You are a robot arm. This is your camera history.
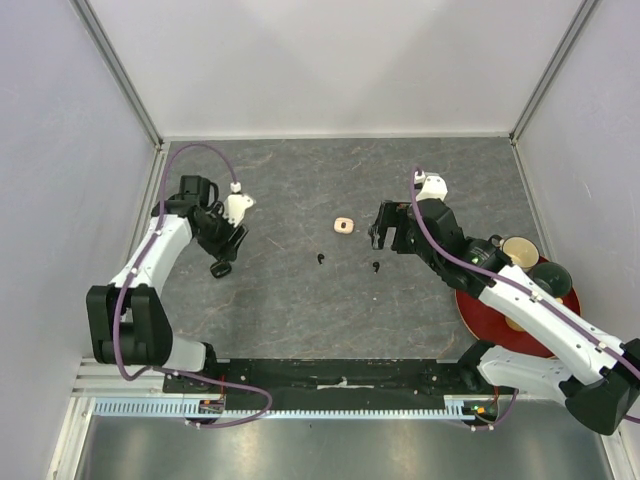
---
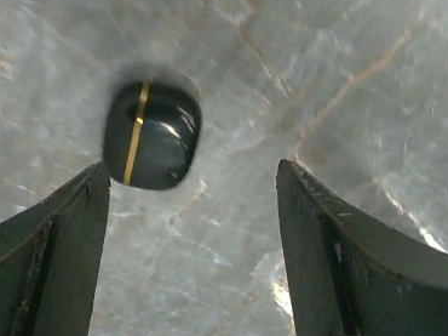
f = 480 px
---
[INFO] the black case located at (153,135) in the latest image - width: 4.3 cm.
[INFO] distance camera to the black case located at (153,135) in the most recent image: 21.4 cm.
